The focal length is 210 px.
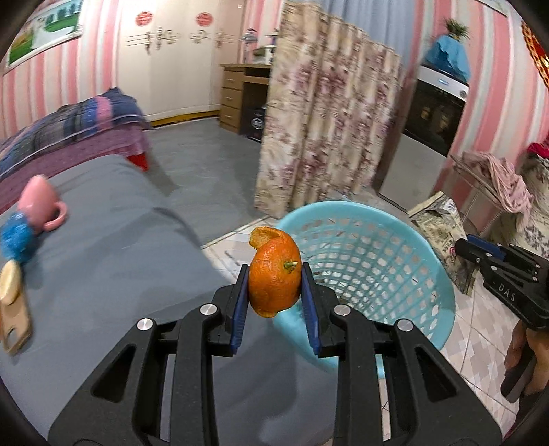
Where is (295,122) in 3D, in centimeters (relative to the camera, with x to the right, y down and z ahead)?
(7.7, -34.5, 70.5)

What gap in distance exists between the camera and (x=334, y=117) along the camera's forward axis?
2.674ft

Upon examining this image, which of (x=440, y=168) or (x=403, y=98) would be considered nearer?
(x=440, y=168)

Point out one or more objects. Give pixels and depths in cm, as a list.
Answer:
- orange peel [275, 278]: 10.0 cm
- turquoise laundry basket [371, 254]: 33.5 cm
- grey-covered desk [103, 274]: 16.3 cm

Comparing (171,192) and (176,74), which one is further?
(176,74)

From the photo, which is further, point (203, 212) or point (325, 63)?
point (203, 212)

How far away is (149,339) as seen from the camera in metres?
0.052

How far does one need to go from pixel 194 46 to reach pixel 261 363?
285.4 centimetres

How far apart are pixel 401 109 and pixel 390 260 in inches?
58.90

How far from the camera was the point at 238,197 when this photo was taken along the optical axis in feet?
3.826

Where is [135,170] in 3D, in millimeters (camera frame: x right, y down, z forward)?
(-264, -91, 332)

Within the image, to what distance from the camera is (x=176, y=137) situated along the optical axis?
182.4 centimetres

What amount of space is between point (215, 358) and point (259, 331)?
4.4cm

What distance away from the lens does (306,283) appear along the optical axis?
0.320ft

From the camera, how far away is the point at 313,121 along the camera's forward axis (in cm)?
77.5

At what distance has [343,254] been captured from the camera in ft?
1.161

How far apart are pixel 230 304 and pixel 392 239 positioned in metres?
0.302

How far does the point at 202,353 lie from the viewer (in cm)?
5.2
